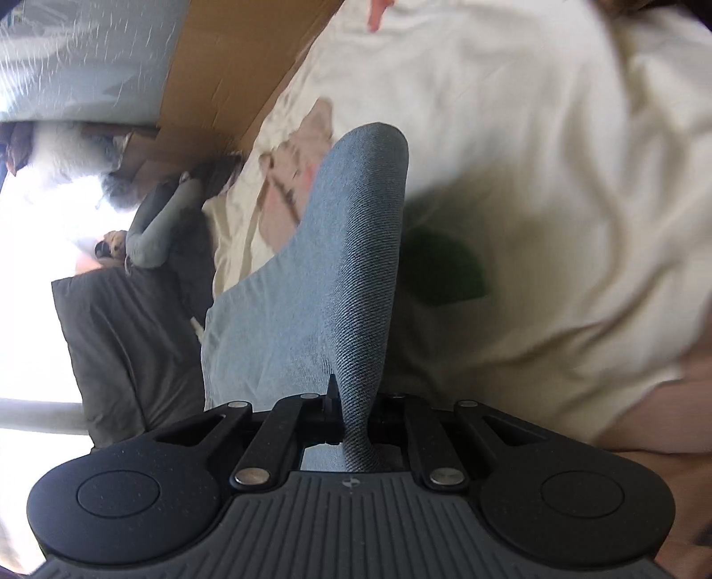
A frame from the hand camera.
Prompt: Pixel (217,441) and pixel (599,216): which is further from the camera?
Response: pixel (599,216)

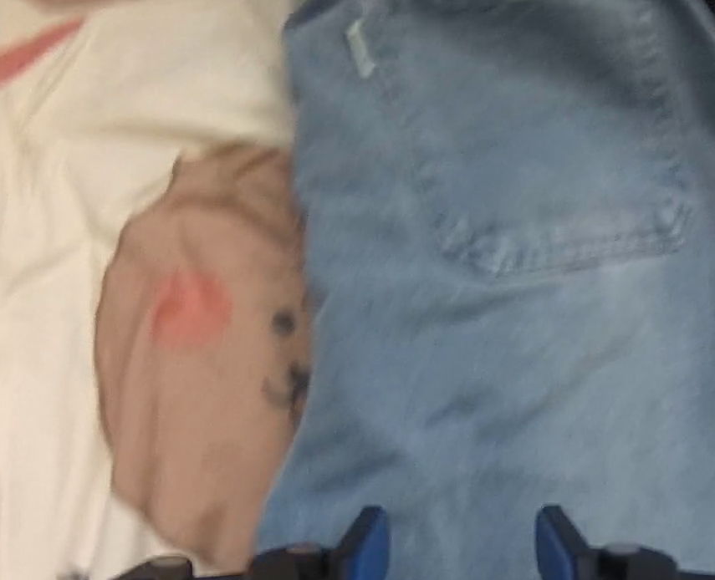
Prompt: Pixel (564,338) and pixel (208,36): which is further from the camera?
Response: pixel (208,36)

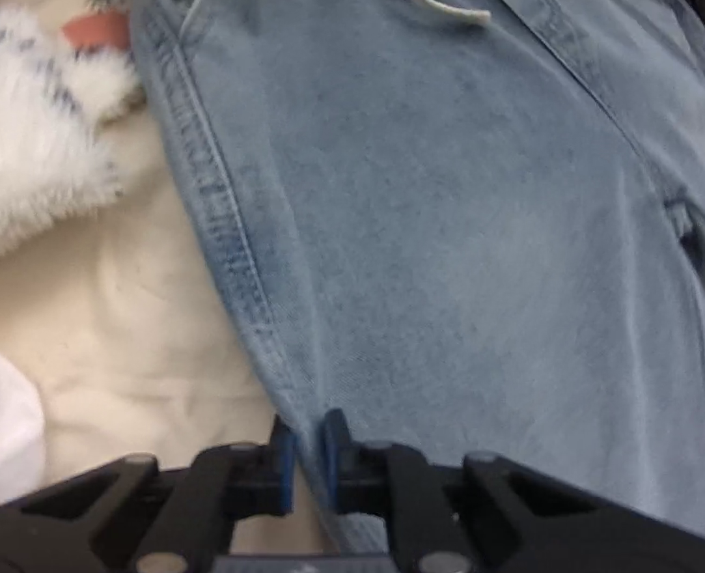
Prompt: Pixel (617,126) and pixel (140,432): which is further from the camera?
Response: pixel (617,126)

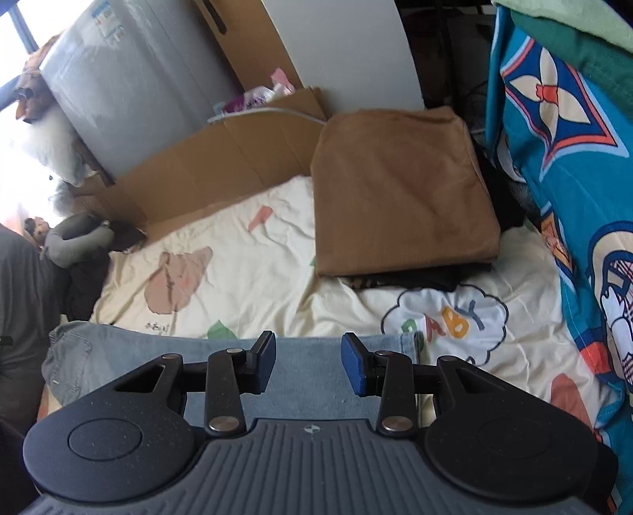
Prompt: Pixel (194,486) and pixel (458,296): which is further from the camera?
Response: pixel (458,296)

